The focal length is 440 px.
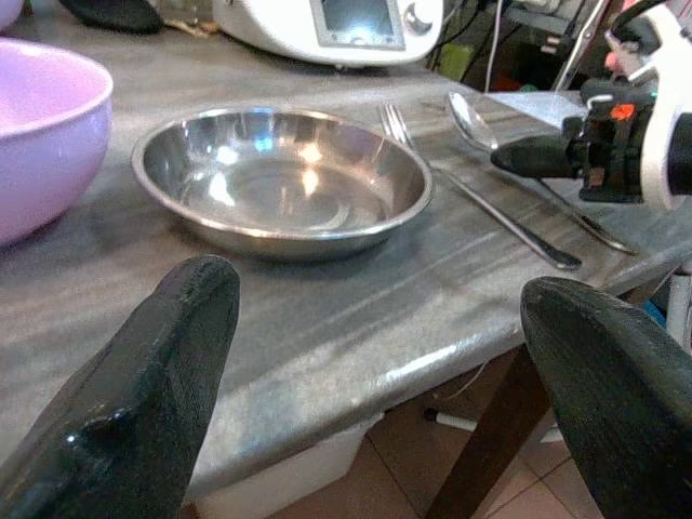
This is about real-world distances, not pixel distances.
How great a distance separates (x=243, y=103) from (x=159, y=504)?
0.353 meters

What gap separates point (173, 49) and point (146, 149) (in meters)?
0.320

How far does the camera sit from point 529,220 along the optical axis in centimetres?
29.2

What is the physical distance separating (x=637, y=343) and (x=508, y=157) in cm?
28.7

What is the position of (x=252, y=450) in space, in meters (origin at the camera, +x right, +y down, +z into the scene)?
(-0.032, 0.063, 0.145)

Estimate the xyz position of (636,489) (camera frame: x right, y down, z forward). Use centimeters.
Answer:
(4.2, 3.4, 6.4)

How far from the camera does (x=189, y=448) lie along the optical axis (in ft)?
0.241

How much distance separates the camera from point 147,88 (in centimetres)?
36.5

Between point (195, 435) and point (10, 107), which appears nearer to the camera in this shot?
point (195, 435)

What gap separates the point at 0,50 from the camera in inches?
8.94

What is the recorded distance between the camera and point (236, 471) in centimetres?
14.2

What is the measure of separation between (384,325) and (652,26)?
237 mm

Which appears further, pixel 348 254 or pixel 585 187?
pixel 585 187

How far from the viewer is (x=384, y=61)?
0.523 m

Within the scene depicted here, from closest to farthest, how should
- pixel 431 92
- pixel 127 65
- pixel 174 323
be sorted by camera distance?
1. pixel 174 323
2. pixel 127 65
3. pixel 431 92

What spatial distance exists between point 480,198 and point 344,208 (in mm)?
101

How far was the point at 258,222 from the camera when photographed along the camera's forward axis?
0.775 ft

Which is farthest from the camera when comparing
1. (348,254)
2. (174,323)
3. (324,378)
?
(348,254)

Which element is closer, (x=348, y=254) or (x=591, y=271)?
(x=348, y=254)

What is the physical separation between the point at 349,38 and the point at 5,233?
429 millimetres

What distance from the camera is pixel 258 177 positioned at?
10.46 inches

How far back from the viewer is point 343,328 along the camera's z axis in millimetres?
193

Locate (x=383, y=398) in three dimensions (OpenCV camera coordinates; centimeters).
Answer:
(1.3, 5.4, 17.2)
